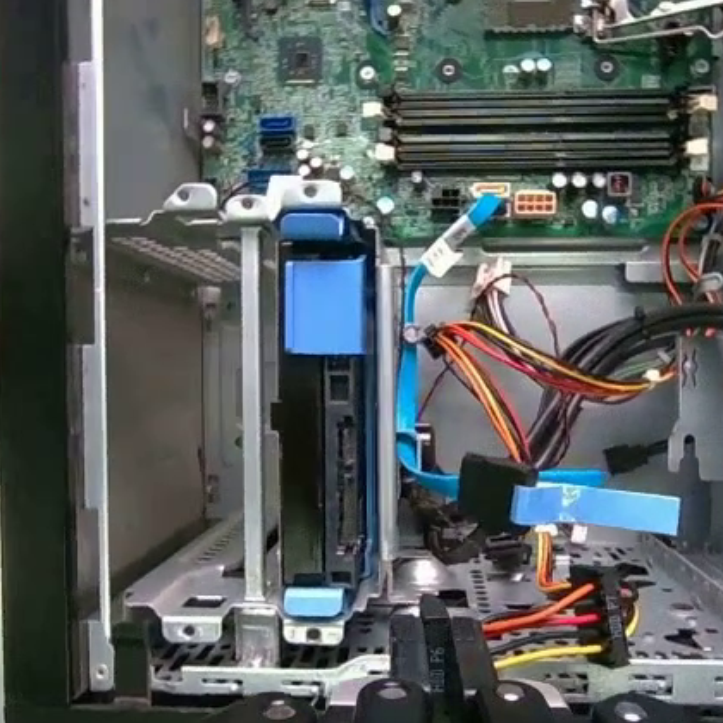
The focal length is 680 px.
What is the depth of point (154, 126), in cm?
28.1
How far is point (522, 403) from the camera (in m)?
0.33
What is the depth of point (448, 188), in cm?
31.7
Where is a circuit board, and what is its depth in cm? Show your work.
Pixel: (422, 83)
Opposite edges: (205, 103), (687, 103)
Apparent span = 687 - 205 = 482 px
Actual span ~ 22.5 cm
Depth = focal length * actual span / apparent span = 680 * 22.5 / 482 = 31.7 cm
